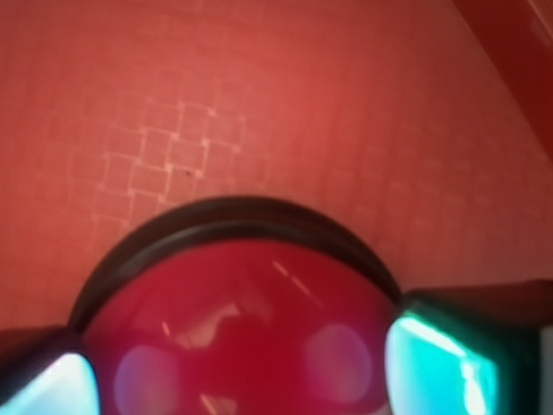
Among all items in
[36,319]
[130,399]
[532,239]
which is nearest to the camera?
[130,399]

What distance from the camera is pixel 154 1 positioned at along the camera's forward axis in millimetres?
98

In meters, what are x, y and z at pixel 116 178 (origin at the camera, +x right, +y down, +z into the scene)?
(-0.042, -0.008, 0.096)

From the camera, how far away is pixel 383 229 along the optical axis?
0.347 ft

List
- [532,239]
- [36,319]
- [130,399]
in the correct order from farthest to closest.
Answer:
[532,239]
[36,319]
[130,399]

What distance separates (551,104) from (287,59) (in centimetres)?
7.3

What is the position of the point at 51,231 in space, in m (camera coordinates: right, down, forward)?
(-0.060, 0.006, 0.093)

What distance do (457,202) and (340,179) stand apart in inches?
1.36

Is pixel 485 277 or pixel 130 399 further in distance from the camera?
pixel 485 277

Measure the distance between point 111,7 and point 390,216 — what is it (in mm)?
95

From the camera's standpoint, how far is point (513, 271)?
11.1 centimetres

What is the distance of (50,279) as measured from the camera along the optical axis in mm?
93

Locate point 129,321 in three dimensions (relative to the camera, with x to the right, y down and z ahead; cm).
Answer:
(-3.0, 2.3, 7.2)

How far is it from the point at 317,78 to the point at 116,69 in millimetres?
55

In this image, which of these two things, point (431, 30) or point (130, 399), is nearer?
point (130, 399)

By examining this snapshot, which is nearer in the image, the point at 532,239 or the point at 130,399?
the point at 130,399

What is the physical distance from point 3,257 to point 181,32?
3.05 inches

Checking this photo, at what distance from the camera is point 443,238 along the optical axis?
10.8 cm

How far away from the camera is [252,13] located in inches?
4.00

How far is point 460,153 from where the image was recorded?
0.109 metres

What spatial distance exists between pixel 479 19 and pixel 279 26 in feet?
0.185

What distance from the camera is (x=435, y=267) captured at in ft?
0.354

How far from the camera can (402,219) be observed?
0.107 meters
